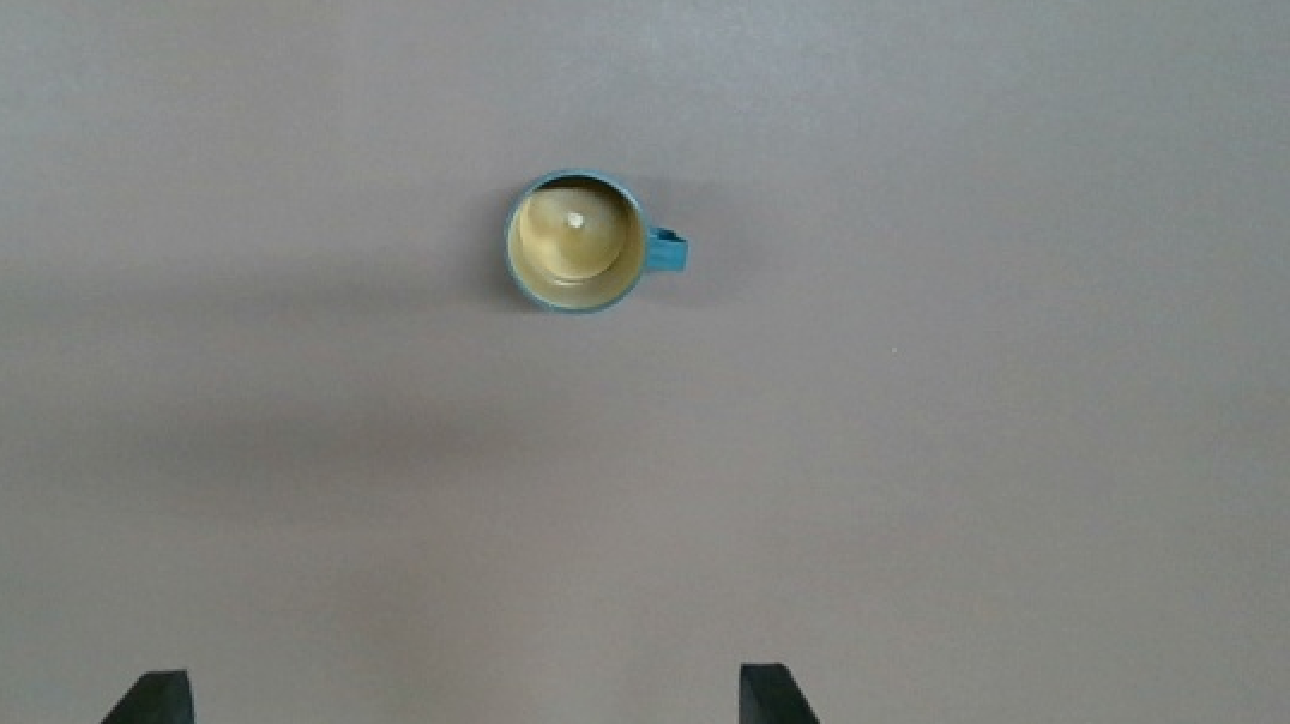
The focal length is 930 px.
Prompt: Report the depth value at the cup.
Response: approx. 62.2 centimeters

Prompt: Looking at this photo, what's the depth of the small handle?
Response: approx. 59.8 centimeters

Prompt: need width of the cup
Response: approx. 9.5 centimeters

